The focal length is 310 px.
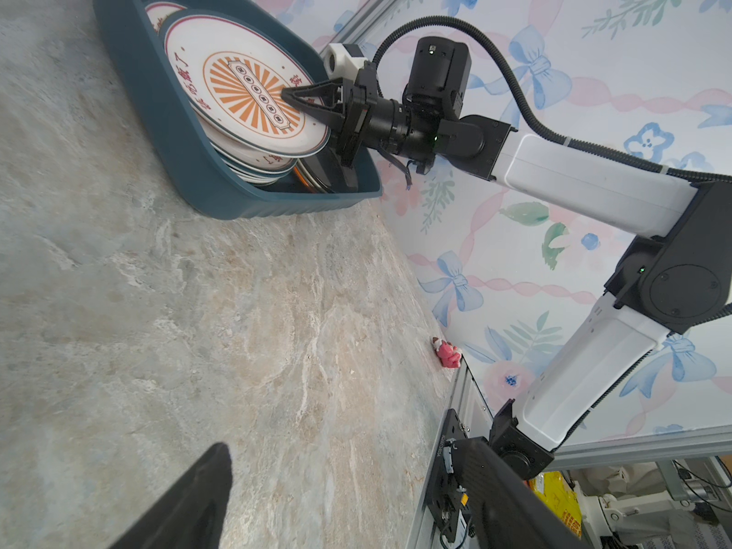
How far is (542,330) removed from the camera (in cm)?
69.0

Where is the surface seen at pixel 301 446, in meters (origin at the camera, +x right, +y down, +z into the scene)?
(-0.060, 0.149, 0.278)

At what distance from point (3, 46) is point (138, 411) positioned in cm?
25.0

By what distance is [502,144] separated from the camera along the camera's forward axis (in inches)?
13.83

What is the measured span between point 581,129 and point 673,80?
132 mm

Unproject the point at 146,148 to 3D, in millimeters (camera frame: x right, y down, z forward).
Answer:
(-191, -102, 260)

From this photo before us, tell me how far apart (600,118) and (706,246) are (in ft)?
1.32

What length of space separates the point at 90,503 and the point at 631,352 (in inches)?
18.23

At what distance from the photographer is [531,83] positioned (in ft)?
2.01

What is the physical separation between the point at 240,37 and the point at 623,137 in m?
0.65

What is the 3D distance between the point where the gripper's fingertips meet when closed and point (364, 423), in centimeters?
29.6

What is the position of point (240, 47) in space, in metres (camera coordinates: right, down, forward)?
(-0.141, -0.237, 0.342)

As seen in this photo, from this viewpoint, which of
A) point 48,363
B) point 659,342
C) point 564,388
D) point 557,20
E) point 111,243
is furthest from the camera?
point 557,20

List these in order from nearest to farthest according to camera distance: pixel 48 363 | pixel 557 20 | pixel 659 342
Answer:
pixel 48 363
pixel 659 342
pixel 557 20

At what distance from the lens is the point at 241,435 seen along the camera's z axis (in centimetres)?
23.5

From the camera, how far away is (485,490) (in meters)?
0.09

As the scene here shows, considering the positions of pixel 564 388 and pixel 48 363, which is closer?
pixel 48 363

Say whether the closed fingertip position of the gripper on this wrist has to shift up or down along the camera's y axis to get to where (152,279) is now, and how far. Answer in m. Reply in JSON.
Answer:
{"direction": "up", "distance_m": 0.048}

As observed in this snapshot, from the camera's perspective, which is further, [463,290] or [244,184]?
[463,290]

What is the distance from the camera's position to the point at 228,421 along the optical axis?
231mm

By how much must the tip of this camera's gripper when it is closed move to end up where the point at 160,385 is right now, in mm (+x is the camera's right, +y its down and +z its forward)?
(-137, 19, 108)

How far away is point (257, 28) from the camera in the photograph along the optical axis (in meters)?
0.40

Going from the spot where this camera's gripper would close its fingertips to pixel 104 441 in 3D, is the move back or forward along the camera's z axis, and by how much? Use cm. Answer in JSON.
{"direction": "forward", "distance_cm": 7.4}

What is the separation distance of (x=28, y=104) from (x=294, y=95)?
9.13 inches

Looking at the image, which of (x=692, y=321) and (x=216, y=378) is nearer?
(x=216, y=378)

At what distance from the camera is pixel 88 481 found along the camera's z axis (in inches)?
6.18

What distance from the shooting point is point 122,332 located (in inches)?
7.69
